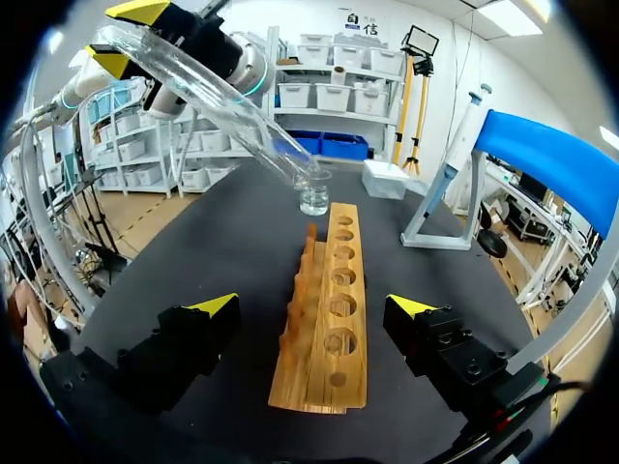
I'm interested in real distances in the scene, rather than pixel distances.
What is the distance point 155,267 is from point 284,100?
5.745 ft

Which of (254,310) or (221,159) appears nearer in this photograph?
(254,310)

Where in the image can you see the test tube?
(203,98)

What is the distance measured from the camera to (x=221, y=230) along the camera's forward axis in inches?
14.01

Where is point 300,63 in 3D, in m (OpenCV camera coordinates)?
(-0.117, -1.445, 1.393)

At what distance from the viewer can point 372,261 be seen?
308mm

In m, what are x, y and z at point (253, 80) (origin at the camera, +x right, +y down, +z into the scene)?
(-0.086, -0.209, 0.231)

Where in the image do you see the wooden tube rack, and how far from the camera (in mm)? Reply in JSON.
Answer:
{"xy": [329, 318], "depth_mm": 130}

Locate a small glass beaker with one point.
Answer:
[314, 198]

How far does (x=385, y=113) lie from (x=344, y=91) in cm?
66.1

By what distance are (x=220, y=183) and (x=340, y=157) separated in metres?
1.355

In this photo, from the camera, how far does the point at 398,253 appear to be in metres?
0.325

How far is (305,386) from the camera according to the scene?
0.139 metres

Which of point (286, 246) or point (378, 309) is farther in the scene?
point (286, 246)

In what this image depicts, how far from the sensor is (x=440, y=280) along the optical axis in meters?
0.270

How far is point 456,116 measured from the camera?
175.5 cm

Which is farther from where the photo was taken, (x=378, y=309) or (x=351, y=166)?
(x=351, y=166)

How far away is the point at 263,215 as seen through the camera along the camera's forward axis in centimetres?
40.9

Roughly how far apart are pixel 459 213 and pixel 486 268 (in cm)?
248.8

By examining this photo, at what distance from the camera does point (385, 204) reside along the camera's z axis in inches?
19.00
